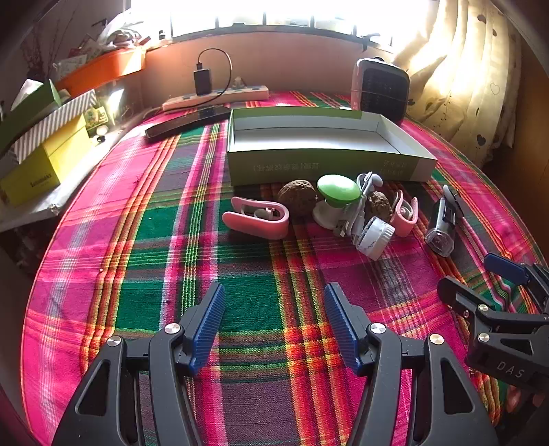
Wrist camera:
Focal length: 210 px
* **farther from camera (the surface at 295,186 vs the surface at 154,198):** The surface at 154,198.
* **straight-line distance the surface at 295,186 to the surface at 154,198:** 14 centimeters.
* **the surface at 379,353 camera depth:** 6 centimeters.
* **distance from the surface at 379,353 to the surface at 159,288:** 13 centimeters.
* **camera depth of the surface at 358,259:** 14 centimeters.
